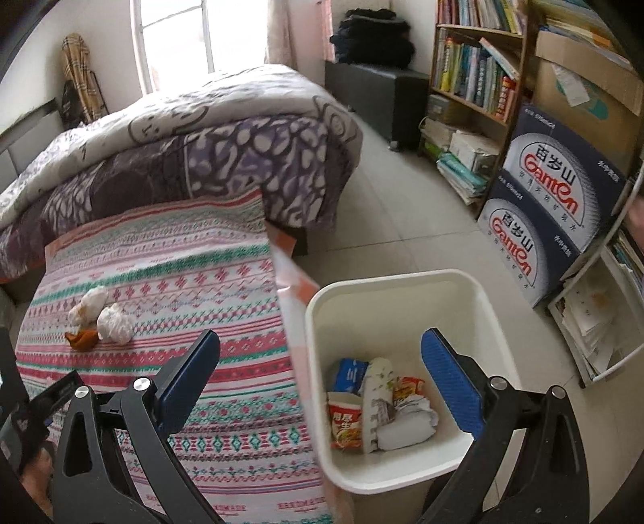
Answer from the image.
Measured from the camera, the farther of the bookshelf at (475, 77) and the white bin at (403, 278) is the bookshelf.
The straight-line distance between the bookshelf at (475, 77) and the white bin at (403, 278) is 88.1 centimeters.
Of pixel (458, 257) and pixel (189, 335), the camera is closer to pixel (189, 335).
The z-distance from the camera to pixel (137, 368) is 20.6 centimeters.
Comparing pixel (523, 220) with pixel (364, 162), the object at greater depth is pixel (364, 162).
